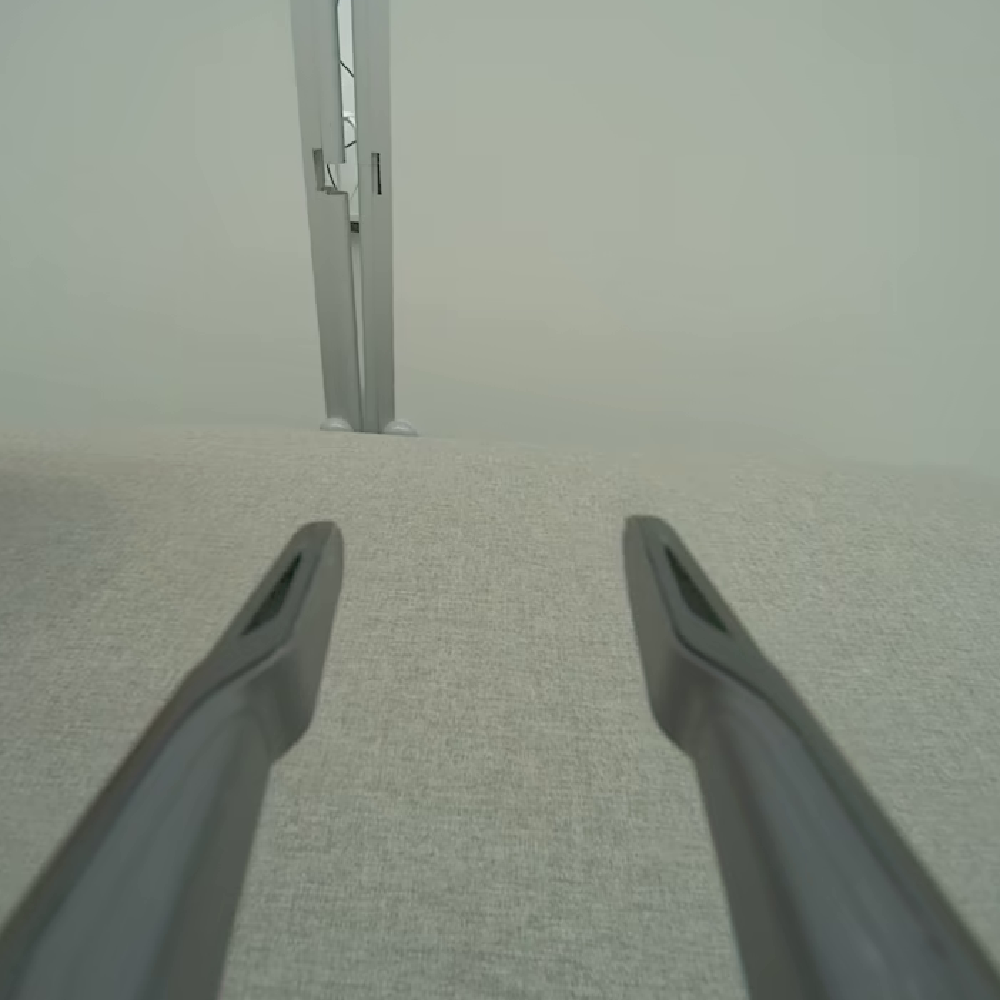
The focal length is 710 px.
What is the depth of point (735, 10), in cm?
54.4
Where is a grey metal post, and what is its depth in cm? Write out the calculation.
Pixel: (335, 261)
Edge pixels: (306, 205), (392, 201)
Span in pixels = sqrt((392 - 306)**2 + (205 - 201)**2) = 86 px
True span ~ 8.1 cm
Depth = focal length * true span / span in pixels = 710 * 8.1 / 86 = 66.9 cm
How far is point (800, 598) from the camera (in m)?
0.304
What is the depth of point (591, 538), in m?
0.336
